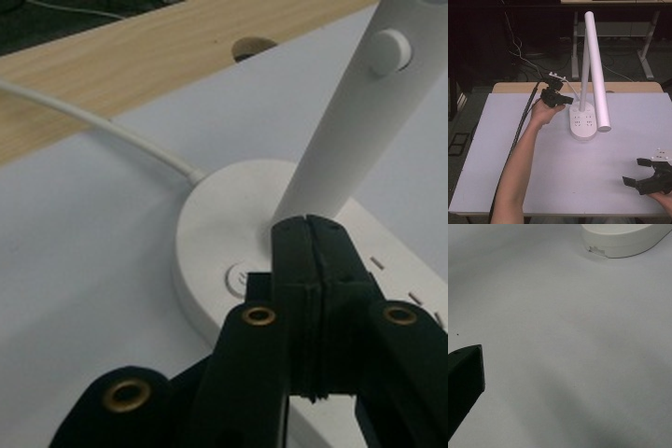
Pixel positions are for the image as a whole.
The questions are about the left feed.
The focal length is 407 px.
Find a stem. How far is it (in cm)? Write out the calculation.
Location: (366, 112)
Edges: (341, 77), (402, 124)
Apparent span = sqrt((402 - 341)^2 + (124 - 77)^2) = 77 px
Real span ≈ 2.1 cm
Depth = focal length * real span / apparent span = 407 * 2.1 / 77 = 11.1 cm
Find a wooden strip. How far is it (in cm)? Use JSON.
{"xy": [58, 64], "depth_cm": 27.3}
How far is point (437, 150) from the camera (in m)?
0.294
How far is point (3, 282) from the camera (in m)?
0.181
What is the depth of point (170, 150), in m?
0.237
